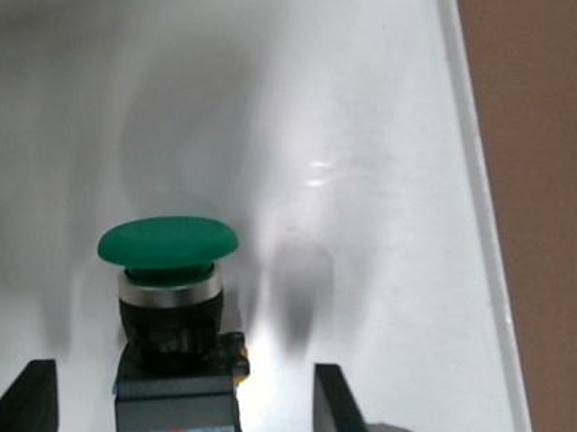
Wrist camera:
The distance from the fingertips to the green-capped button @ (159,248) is 0.046 metres.
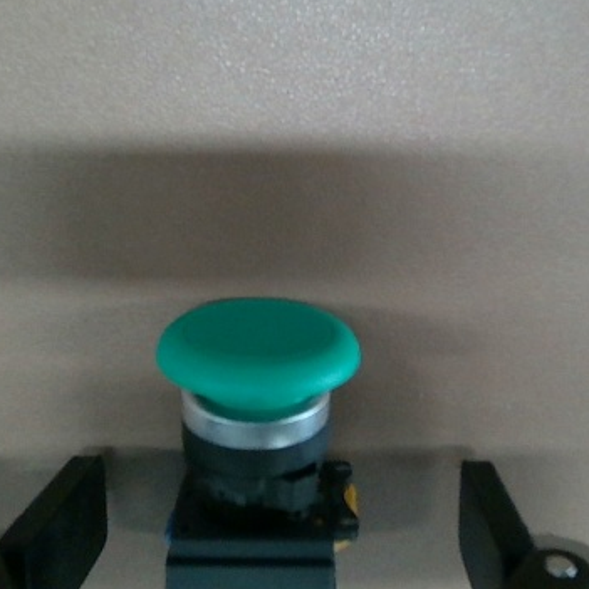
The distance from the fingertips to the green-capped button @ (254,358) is 0.059 metres.
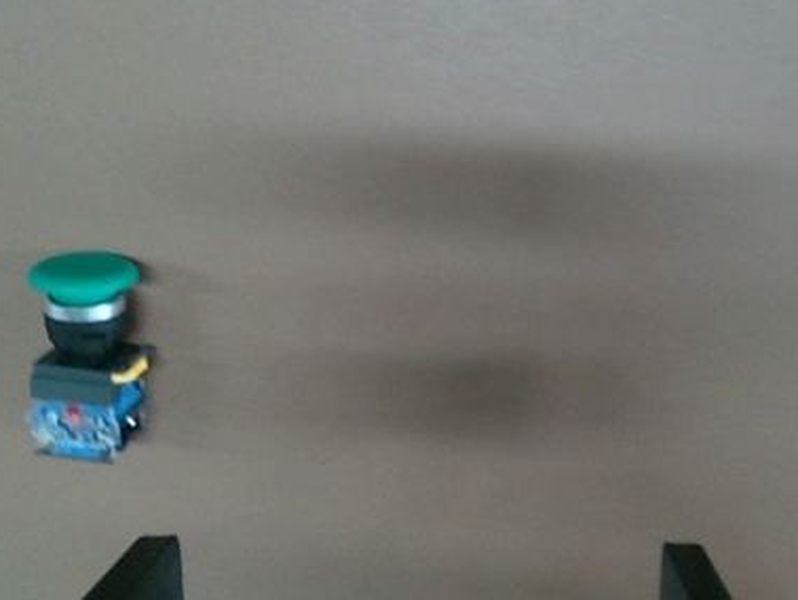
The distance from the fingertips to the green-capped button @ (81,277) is 0.205 metres.
